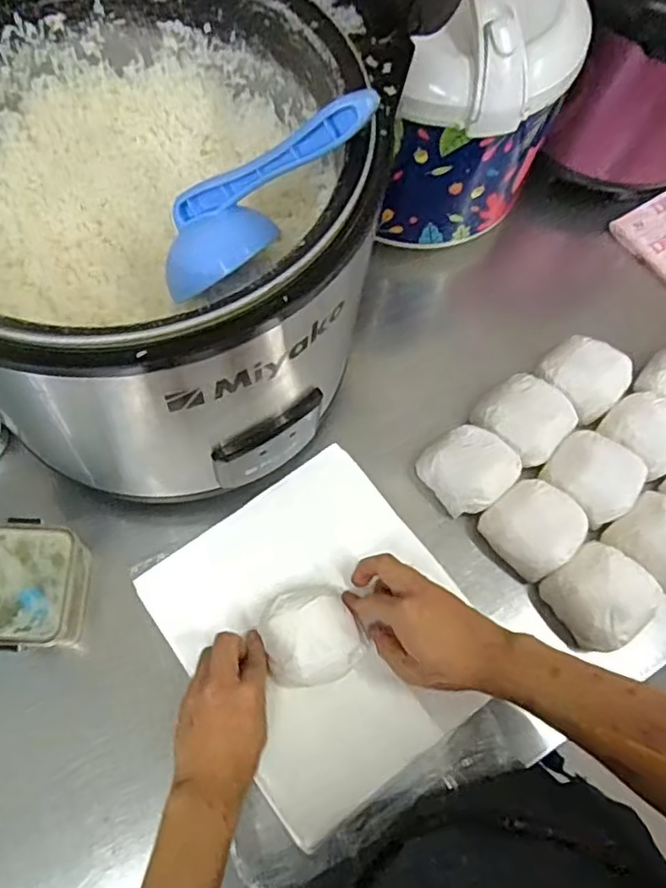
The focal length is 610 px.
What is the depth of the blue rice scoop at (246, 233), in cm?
44.0
